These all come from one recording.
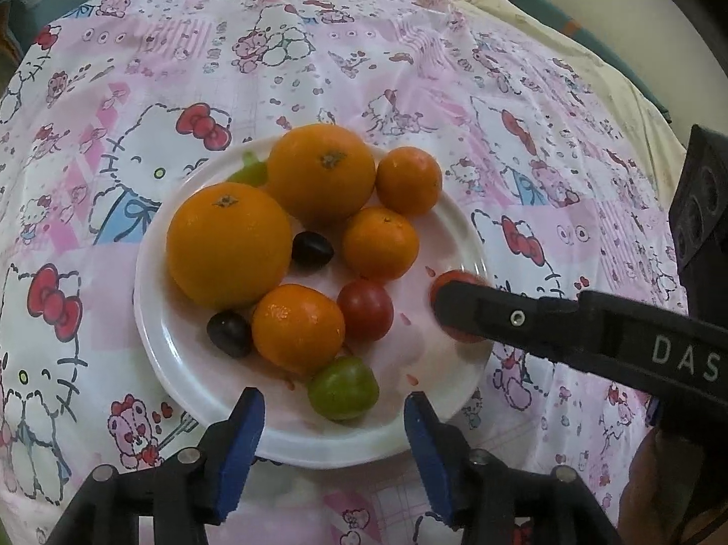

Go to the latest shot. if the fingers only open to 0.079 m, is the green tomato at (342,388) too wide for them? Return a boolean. False
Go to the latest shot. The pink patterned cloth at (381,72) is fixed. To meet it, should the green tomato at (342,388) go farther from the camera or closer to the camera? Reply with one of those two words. Farther.
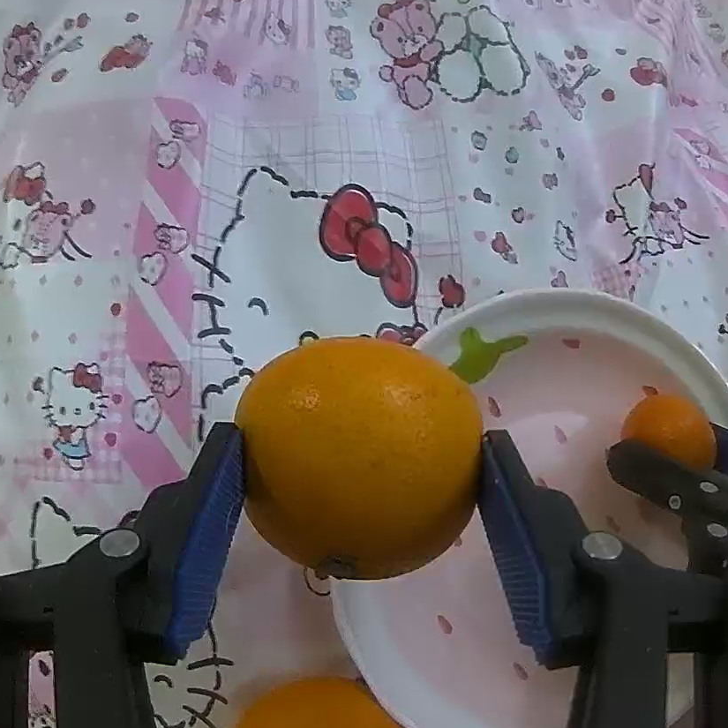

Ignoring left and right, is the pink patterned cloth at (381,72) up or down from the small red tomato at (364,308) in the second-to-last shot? Up.
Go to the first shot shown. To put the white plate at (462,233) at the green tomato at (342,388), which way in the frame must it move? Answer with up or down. Down.
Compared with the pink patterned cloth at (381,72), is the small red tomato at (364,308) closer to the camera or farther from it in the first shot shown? Closer.
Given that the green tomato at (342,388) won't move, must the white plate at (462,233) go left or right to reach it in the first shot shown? Left.
